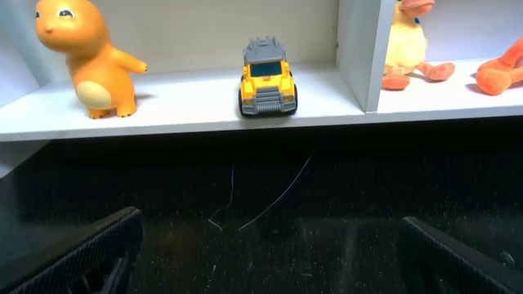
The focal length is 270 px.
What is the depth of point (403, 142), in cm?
39.2
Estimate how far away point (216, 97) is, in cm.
35.8
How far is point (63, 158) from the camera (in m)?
0.45
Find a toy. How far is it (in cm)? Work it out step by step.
Position in the image: (267, 95)
Edges: (242, 77), (292, 74)
Size in pixels = sqrt((292 - 242)^2 + (77 - 74)^2) = 50 px
True size: about 5.2 cm
Distance from the camera = focal length * true size / size in pixels = 270 * 5.2 / 50 = 28.1 cm
